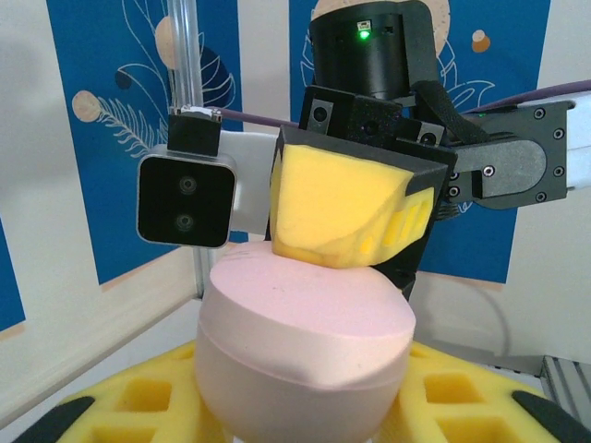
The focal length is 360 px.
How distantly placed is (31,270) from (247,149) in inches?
21.19

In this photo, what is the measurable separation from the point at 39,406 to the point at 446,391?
676mm

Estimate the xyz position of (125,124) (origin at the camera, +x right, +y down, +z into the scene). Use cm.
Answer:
(-31.8, -17.7, 66.9)

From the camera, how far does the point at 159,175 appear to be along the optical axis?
15.4cm

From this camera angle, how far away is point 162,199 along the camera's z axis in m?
0.158

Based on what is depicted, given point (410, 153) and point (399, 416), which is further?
point (410, 153)

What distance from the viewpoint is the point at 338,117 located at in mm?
151

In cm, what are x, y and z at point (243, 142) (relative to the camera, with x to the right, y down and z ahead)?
(-2.5, -3.7, 17.3)

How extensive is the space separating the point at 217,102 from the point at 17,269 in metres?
0.484

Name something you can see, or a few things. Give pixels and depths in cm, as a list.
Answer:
- pink charging case (304, 361): 5.7 cm

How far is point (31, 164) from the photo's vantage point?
52.8 centimetres

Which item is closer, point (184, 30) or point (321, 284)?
point (321, 284)

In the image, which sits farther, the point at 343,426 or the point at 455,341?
the point at 455,341

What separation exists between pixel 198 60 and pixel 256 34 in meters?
0.150

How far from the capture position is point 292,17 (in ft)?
2.233

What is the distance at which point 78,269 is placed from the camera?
61.2 cm

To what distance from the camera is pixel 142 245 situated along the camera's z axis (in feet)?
2.417

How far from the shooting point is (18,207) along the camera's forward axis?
0.519m
